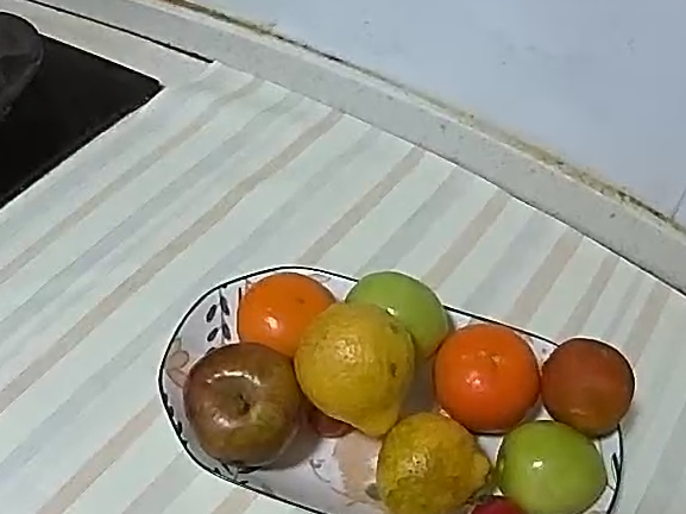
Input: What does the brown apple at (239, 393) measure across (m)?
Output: approx. 0.058 m
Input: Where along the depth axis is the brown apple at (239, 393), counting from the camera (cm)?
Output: approx. 37.1 cm
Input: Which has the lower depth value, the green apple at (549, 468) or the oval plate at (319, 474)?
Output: the green apple
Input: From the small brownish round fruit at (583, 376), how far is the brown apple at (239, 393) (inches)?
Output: approx. 7.3 in
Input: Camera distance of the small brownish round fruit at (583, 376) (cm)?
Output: approx. 36.1 cm
